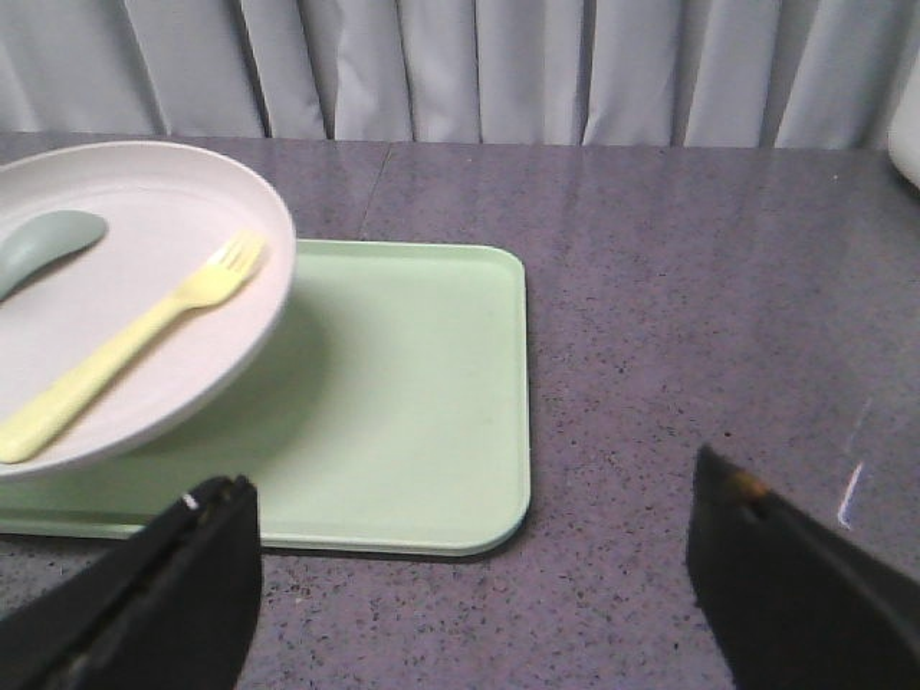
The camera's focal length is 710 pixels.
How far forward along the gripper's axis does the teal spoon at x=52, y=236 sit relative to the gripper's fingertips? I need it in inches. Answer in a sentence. Along the gripper's pointing direction, the teal spoon at x=52, y=236 lies ahead of the fingertips by 12.1 inches.
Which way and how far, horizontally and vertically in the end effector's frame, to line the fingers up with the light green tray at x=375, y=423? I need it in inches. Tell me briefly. Move the gripper 1.9 inches left and 4.4 inches down.
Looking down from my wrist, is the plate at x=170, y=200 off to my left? Yes.
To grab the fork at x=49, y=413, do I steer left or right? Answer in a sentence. Horizontally, the fork at x=49, y=413 is offset from the gripper to the left.
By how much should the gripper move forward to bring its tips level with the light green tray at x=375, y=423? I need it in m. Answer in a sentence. Moving straight along its axis, the tool tip reaches the level of the light green tray at x=375, y=423 after 0.243 meters.
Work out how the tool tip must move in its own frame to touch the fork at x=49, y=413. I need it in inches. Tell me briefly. Go 7.5 inches left, 3.2 inches down and 7.7 inches forward.
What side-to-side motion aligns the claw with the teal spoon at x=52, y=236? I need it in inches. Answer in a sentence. Lining my fingers up with the teal spoon at x=52, y=236 takes a sideways move of 9.4 inches left.
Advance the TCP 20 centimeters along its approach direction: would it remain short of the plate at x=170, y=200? Yes.
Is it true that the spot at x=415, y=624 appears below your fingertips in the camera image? Yes.
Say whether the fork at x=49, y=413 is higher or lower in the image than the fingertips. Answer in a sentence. The fork at x=49, y=413 is higher in the image.
